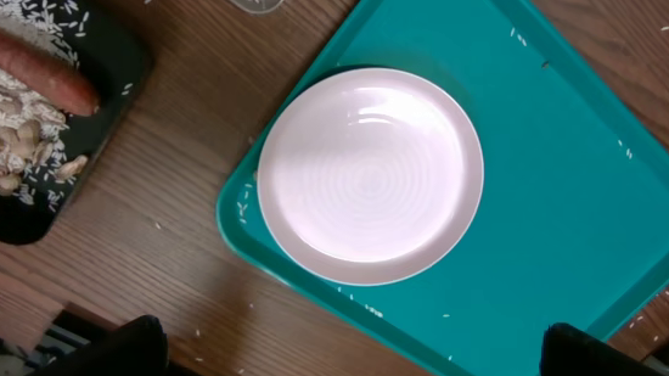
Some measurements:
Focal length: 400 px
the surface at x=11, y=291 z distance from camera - 35.3 centimetres
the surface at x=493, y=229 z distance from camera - 36.5 centimetres
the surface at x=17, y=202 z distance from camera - 32.2 centimetres
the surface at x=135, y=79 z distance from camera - 29.9 centimetres
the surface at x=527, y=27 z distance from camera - 30.4 centimetres
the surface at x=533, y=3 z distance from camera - 30.6 centimetres
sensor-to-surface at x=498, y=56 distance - 31.5 centimetres
